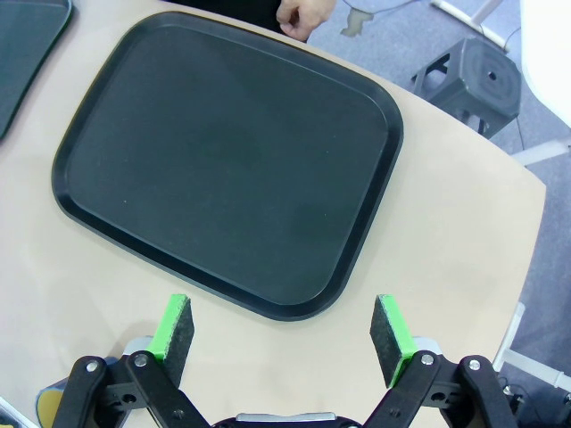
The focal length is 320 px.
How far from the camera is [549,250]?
1272 millimetres

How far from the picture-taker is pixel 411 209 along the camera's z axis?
0.327 metres

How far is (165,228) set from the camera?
309 millimetres

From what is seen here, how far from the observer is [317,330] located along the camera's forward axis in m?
0.315

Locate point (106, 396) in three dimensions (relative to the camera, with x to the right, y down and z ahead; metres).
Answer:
(-0.057, 0.055, 0.081)

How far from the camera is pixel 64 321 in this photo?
30.0 centimetres

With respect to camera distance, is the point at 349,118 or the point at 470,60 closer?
the point at 349,118

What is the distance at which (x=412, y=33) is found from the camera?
51.27 inches

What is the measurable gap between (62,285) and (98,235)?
8.5 cm

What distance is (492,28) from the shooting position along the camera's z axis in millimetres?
1332

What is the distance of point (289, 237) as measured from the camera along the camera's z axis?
1.034 feet

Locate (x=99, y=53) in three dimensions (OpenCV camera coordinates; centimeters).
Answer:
(-23.5, -21.2, 31.7)

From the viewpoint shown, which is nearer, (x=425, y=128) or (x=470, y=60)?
(x=425, y=128)

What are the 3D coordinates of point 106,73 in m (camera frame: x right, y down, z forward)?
(-0.210, -0.175, 0.308)

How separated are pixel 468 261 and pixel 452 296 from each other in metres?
0.044

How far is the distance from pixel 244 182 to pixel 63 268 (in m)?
0.232

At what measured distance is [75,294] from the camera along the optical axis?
11.93 inches

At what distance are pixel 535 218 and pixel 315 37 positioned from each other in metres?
1.263

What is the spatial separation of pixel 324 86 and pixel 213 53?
130mm

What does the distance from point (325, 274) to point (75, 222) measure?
0.915 feet

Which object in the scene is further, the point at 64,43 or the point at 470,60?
the point at 470,60
